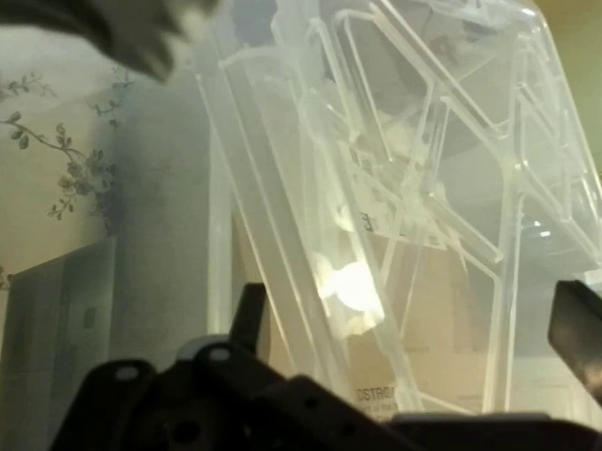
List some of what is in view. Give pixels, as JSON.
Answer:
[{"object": "lid", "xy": [507, 163]}]

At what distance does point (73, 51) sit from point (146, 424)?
417mm

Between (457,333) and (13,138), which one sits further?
(457,333)

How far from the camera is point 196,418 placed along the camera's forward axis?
0.112m

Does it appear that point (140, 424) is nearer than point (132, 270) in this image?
Yes

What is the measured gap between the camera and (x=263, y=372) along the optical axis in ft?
0.350

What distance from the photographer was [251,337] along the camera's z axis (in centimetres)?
12.5

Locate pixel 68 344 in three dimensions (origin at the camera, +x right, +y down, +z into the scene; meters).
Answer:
(-0.097, 0.050, 0.221)

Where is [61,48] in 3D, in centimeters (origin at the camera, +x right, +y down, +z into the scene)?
(-19.4, -14.3, 43.4)

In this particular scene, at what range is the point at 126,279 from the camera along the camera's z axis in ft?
1.351

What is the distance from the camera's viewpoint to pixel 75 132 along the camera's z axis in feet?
1.368

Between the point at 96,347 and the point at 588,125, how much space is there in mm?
2336

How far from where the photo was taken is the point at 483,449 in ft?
0.285

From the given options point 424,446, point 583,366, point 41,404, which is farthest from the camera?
point 41,404

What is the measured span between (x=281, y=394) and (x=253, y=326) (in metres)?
0.036

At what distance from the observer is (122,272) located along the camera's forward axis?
1.347ft

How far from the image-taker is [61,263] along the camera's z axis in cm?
23.9

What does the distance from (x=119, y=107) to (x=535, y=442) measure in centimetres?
44.2
